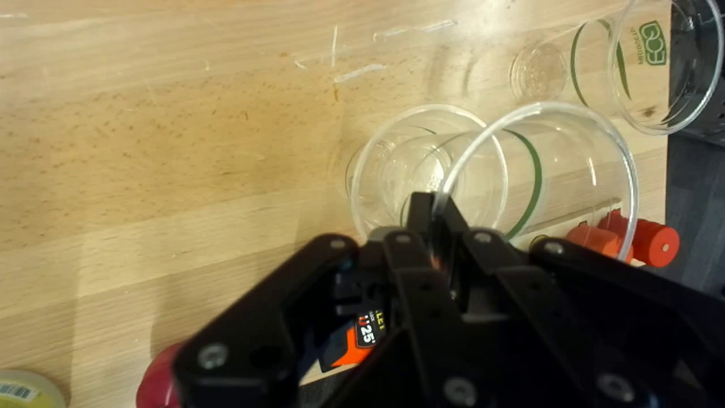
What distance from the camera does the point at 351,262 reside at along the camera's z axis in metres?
0.12

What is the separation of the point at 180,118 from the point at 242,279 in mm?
123

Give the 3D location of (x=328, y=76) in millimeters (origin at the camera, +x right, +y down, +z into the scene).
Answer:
(-28, -90, 301)

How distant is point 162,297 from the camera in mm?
295

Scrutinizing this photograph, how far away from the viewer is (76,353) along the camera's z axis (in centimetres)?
28.4

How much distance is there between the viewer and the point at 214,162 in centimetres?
28.8

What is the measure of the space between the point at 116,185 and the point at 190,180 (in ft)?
0.15

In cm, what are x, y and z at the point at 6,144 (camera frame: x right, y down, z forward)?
(-21.7, -3.3, 24.9)

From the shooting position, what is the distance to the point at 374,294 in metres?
0.13

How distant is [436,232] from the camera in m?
0.15

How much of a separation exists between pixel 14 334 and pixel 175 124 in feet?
0.56

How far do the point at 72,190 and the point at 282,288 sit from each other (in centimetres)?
23.3

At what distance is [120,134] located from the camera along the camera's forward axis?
267mm

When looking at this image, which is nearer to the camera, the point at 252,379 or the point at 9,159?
the point at 252,379

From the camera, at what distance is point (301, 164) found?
30.8 centimetres

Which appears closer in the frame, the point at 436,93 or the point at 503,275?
the point at 503,275

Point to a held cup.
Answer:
(572, 164)
